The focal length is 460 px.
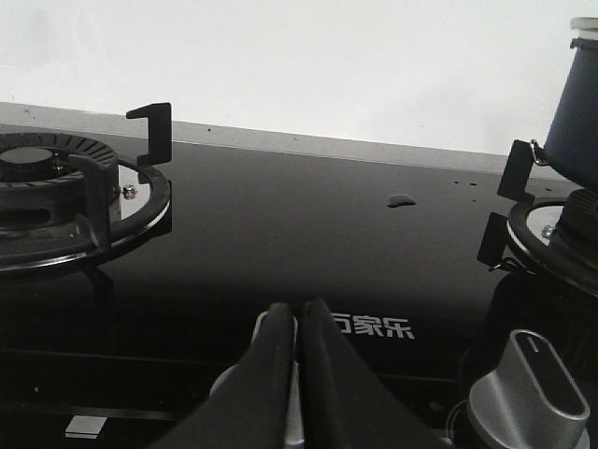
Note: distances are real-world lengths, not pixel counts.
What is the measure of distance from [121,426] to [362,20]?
470 mm

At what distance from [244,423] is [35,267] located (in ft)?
0.773

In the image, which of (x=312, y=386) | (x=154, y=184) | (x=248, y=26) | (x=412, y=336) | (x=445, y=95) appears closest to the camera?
(x=312, y=386)

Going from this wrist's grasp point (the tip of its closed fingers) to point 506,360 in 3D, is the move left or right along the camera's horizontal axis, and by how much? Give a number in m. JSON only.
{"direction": "right", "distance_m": 0.082}

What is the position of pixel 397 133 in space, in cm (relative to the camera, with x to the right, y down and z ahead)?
(12.2, -9.1, 57.5)

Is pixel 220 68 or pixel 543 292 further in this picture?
pixel 220 68

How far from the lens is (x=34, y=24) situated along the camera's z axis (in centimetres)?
51.4

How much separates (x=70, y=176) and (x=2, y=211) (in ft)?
0.137

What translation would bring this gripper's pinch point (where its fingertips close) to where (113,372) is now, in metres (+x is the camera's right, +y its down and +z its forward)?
(-0.078, 0.038, 0.081)

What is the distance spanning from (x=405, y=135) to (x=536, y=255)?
28.6 centimetres

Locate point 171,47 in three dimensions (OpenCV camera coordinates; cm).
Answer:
(-14.5, -18.0, 52.6)

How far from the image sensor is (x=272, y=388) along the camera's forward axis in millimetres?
76

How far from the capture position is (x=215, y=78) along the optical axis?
0.542 meters

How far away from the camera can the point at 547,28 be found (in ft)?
1.726

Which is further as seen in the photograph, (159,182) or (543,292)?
(159,182)

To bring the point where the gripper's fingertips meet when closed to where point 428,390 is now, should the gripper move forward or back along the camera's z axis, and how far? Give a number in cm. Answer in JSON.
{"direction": "forward", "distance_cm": 9.0}

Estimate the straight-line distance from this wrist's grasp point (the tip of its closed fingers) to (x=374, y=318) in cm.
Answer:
14.2

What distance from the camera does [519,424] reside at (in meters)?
0.162

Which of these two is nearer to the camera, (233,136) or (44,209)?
(44,209)

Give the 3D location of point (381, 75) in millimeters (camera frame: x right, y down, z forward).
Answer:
(97, -154, 545)

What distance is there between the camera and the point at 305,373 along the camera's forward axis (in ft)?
0.330

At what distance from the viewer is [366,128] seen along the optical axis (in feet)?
1.876

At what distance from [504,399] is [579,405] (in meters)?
0.027

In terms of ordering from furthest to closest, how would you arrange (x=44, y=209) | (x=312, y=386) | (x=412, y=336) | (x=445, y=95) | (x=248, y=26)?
(x=445, y=95) → (x=248, y=26) → (x=44, y=209) → (x=412, y=336) → (x=312, y=386)

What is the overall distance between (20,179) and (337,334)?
0.900 feet

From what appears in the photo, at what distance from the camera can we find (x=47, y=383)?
189mm

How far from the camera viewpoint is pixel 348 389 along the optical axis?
3.00 inches
